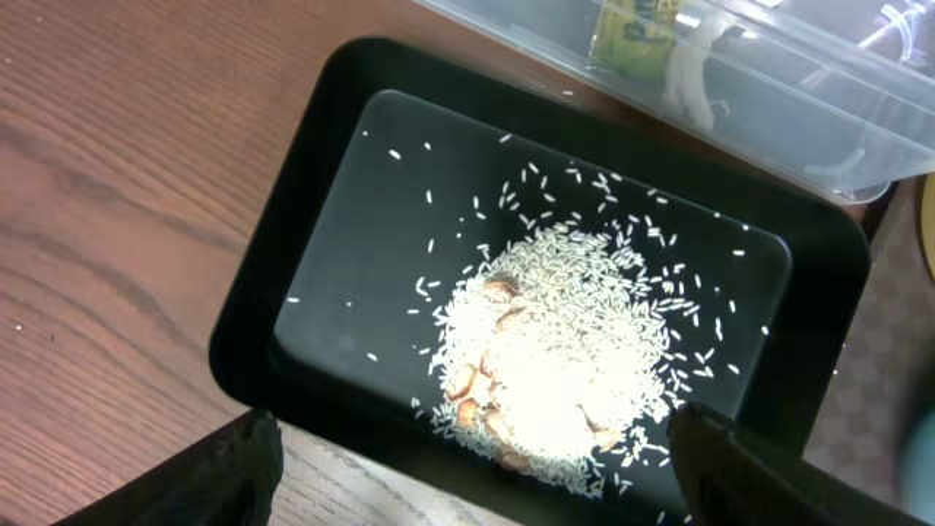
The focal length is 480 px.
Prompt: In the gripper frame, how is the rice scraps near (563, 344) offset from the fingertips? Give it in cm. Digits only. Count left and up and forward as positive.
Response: -4.9, -7.6, +13.6

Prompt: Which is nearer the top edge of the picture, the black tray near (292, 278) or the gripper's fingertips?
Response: the black tray near (292, 278)

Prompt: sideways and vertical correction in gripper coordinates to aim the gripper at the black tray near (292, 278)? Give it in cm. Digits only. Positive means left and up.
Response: +9.8, -5.0

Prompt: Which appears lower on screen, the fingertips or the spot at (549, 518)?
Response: the spot at (549, 518)

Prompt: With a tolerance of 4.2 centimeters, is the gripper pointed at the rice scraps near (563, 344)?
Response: no

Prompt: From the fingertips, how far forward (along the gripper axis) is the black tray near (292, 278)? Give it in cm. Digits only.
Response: 16.1

